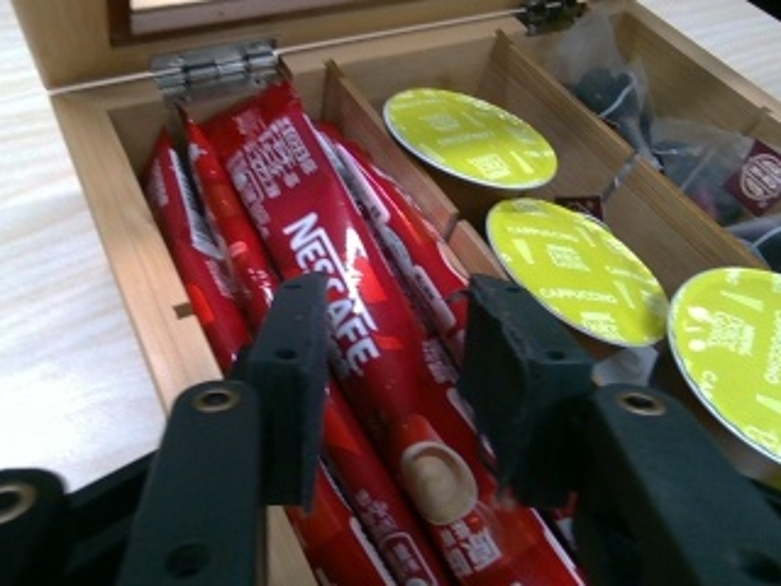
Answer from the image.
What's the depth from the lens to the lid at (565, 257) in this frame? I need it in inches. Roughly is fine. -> The depth is 5 in.
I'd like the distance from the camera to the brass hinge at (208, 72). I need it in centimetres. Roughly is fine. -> 15 cm from the camera.
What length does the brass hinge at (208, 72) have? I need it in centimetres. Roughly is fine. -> I'd guess 4 cm.
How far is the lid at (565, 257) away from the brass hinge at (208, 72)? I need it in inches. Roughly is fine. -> Roughly 4 in in a straight line.
